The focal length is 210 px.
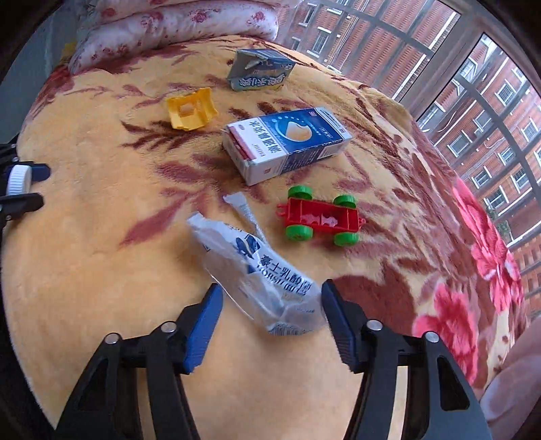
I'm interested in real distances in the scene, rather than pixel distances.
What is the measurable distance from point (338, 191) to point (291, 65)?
19.4 centimetres

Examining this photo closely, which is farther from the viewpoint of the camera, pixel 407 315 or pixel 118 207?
pixel 407 315

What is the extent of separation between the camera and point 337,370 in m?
0.124

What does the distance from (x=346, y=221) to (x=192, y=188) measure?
0.415 feet

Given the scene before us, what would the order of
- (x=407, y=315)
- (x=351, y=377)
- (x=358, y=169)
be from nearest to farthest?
1. (x=351, y=377)
2. (x=407, y=315)
3. (x=358, y=169)

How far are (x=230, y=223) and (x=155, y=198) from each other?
0.201ft

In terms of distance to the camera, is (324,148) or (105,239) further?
(324,148)

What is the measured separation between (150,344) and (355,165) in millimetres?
244

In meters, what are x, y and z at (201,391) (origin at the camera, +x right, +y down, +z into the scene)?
(-0.037, 0.082, 0.082)

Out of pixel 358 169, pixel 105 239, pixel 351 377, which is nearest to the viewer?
pixel 105 239

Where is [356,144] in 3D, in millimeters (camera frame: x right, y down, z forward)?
(111, -121, 242)

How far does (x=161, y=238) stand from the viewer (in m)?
0.120

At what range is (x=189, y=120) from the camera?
6.81 inches

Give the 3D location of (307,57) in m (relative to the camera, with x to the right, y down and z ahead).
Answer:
(0.094, -0.475, 0.400)

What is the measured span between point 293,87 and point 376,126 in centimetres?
15.5

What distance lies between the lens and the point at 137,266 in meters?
0.100

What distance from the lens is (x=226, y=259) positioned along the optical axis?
0.112 metres

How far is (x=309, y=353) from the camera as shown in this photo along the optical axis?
4.95 inches

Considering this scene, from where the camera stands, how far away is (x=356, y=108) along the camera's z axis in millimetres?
298

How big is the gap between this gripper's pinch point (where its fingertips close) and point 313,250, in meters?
0.051

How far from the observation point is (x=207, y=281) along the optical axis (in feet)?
0.411

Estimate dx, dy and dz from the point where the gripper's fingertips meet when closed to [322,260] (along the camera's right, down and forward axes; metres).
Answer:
(0.038, -0.017, 0.030)

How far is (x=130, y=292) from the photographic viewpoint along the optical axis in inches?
3.61

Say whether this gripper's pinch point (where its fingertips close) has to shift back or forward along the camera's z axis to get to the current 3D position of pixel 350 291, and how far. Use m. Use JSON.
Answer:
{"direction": "forward", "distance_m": 0.024}

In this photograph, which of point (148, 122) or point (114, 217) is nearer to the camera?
point (114, 217)

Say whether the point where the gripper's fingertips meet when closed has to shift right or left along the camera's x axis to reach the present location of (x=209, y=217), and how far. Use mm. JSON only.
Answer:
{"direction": "left", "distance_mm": 47}

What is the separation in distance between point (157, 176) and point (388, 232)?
220mm
